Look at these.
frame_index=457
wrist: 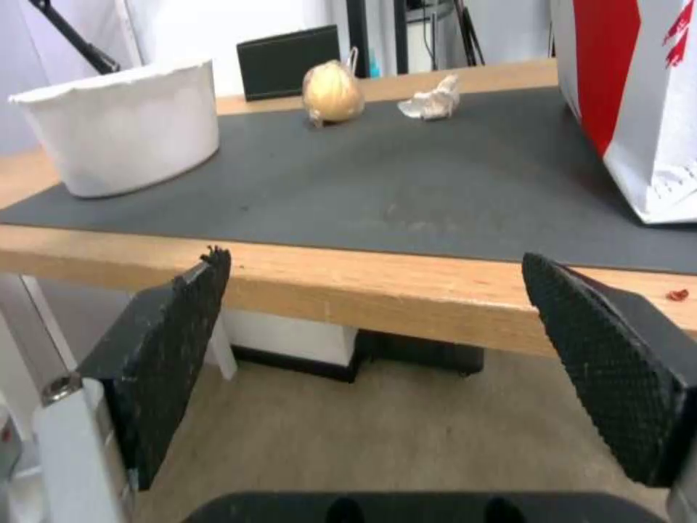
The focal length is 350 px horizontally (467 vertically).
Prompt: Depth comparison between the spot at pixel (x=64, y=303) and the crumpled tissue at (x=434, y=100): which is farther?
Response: the spot at pixel (x=64, y=303)

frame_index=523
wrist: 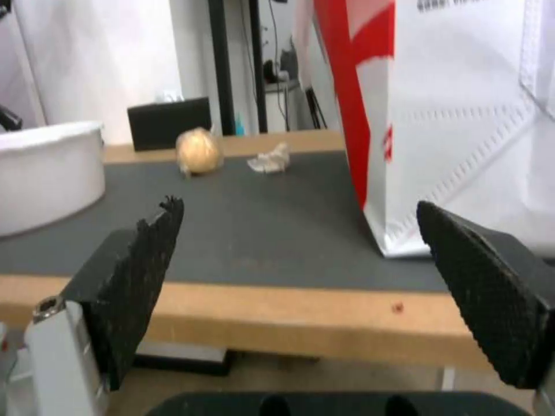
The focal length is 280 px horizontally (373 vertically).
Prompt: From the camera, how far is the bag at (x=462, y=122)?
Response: 23.5cm

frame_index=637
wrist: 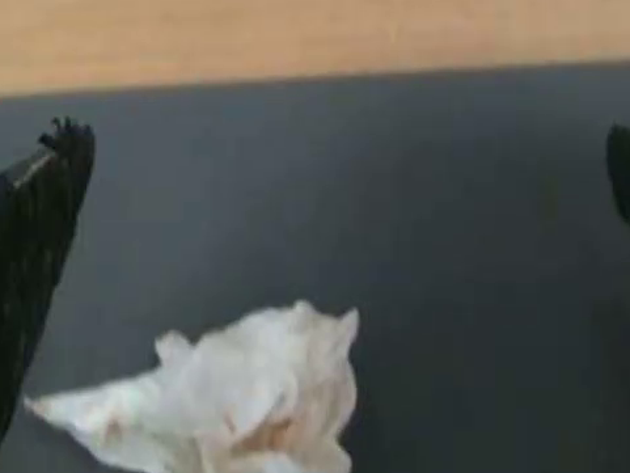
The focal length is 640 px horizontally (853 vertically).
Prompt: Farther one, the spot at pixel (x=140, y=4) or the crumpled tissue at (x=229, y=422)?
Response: the spot at pixel (x=140, y=4)

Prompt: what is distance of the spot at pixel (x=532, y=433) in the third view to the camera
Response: 18.4cm

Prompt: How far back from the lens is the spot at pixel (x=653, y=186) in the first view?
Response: 21.3cm

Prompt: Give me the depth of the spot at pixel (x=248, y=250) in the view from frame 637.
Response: 21.0cm

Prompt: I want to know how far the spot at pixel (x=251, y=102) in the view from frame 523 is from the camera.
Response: 166.5cm

